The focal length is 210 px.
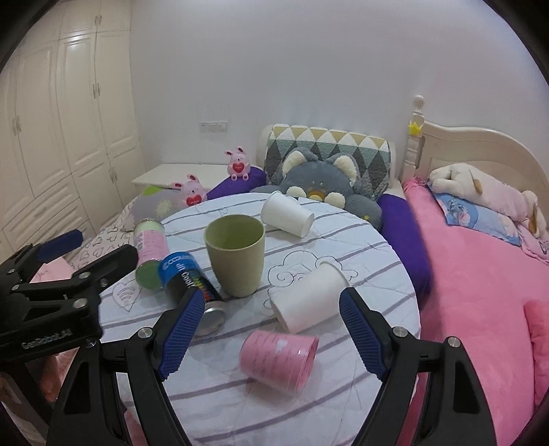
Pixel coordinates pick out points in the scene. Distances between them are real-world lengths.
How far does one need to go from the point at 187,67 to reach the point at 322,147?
1136 millimetres

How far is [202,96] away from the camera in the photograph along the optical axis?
1.19 m

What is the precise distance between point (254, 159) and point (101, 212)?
1462 mm

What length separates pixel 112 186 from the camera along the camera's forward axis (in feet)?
4.93

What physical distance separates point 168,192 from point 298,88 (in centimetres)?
99.3

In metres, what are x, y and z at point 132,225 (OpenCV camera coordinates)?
(-0.880, -0.056, 1.135)

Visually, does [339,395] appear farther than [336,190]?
No

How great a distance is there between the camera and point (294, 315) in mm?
221

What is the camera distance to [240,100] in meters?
1.13

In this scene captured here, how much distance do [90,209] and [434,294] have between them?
225.0cm

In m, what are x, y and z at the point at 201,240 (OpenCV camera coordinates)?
(-0.138, 0.012, 0.404)

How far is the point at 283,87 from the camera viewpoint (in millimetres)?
1005

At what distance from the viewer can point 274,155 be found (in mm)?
1077

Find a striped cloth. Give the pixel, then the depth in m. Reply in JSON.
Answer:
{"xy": [371, 260], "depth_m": 0.347}

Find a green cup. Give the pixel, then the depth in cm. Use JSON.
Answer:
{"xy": [237, 255], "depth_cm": 24.2}

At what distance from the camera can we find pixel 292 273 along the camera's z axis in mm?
334

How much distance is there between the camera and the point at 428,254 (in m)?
0.57

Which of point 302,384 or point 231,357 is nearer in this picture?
point 302,384

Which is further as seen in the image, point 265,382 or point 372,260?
point 372,260

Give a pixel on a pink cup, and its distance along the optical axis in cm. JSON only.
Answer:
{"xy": [278, 360], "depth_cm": 17.0}
